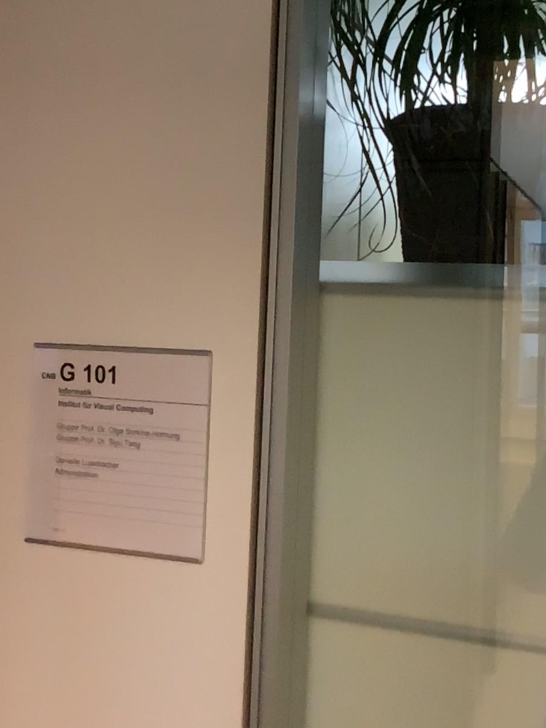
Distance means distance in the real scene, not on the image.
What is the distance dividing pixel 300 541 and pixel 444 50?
615 mm

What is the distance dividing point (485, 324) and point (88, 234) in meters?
0.44

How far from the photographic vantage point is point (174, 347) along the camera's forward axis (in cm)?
100

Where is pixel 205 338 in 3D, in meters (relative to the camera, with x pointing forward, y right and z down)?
(0.99, -0.07, -0.03)

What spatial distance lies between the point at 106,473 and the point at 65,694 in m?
0.24

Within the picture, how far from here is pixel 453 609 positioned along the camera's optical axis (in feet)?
3.34

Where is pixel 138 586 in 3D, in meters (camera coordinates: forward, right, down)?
(1.03, -0.14, 0.23)

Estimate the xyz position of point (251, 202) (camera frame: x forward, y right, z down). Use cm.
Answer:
(97, -2, -16)

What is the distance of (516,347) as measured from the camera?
0.98 m

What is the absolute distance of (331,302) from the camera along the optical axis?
3.47 feet

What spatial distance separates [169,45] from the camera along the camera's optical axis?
994 millimetres

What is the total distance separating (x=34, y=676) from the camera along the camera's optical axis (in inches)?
42.6

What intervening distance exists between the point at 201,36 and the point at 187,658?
0.64 meters

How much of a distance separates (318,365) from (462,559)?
0.25 meters

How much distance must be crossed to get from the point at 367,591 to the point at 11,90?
680 mm

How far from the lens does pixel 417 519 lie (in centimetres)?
103

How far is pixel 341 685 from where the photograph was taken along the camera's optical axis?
1.07 metres

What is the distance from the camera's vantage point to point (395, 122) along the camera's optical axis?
1.21 metres
